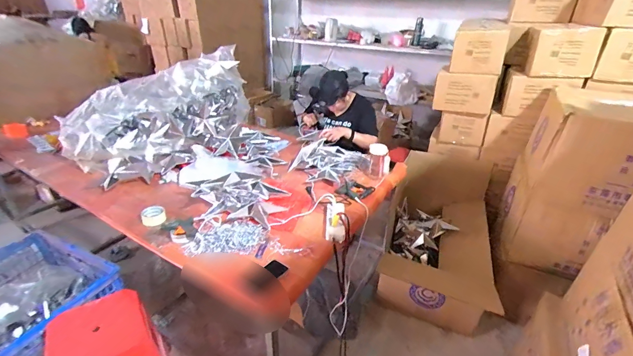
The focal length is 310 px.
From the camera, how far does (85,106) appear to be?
1.299m

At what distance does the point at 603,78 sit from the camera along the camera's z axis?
1605mm

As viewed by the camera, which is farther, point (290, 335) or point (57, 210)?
point (57, 210)

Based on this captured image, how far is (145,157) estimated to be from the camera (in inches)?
56.71

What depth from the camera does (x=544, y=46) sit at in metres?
1.619

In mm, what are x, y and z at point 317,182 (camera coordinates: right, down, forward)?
(3, 22, 1486)

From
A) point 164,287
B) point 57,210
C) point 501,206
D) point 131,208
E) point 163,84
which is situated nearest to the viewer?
point 131,208

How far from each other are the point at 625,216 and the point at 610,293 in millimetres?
289

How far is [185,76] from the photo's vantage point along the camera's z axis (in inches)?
67.01

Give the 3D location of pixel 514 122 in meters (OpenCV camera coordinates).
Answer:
(1.156, -0.325, 1.836)

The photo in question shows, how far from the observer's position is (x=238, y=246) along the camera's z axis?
106.9 cm

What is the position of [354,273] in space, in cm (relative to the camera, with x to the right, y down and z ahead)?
(20.5, 51.5, 168.8)

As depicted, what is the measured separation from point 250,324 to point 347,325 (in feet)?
1.667

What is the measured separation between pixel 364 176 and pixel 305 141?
1.489ft

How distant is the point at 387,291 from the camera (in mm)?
1709

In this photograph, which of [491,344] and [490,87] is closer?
[491,344]

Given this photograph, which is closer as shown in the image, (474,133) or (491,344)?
(491,344)

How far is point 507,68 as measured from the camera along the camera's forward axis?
199.5 cm

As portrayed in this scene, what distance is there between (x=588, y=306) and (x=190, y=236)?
54.33 inches

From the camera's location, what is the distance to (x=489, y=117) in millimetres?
1892

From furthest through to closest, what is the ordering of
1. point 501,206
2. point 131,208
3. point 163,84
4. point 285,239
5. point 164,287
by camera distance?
point 501,206 → point 164,287 → point 163,84 → point 131,208 → point 285,239

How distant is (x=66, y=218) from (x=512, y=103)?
304.1cm

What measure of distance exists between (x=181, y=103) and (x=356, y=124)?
3.389ft
